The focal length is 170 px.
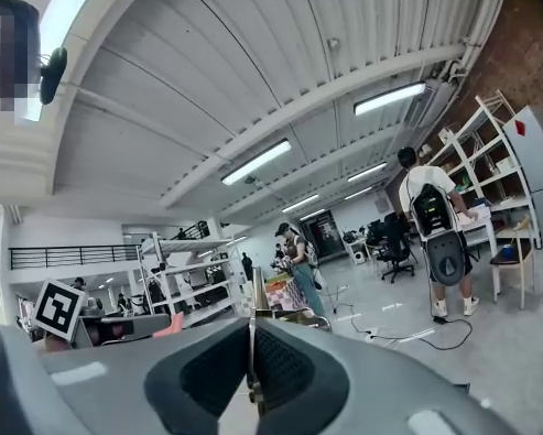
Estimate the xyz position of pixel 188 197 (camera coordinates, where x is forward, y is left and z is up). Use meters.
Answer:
(3.216, 1.713, 0.444)

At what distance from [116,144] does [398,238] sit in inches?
170.20

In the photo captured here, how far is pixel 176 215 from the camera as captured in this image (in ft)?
10.188

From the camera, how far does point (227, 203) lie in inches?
166.82

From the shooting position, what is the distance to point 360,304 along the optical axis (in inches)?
88.96

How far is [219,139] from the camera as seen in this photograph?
2155 mm

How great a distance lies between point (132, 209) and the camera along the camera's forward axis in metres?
2.239

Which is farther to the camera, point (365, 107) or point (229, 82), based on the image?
point (365, 107)

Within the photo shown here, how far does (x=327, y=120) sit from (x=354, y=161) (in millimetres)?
2297

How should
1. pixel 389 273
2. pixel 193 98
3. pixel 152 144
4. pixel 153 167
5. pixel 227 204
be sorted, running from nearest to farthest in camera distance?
1. pixel 193 98
2. pixel 152 144
3. pixel 153 167
4. pixel 389 273
5. pixel 227 204

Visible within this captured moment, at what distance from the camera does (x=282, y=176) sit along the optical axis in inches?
156.58

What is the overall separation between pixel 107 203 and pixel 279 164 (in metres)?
3.175

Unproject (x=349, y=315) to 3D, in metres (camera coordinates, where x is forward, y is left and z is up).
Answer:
(2.041, -1.149, -1.356)

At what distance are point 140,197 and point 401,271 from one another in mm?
5140

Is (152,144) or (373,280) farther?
(373,280)

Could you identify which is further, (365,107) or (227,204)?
(227,204)

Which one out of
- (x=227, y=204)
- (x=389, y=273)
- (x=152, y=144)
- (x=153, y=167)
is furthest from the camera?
(x=227, y=204)

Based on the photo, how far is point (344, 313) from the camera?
2186 mm

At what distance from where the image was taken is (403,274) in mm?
2620

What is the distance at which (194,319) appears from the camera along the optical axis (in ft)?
6.362

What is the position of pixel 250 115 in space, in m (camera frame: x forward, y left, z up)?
(1.965, 0.238, 1.314)

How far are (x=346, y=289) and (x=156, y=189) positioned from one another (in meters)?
4.192

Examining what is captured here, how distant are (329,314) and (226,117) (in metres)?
3.156
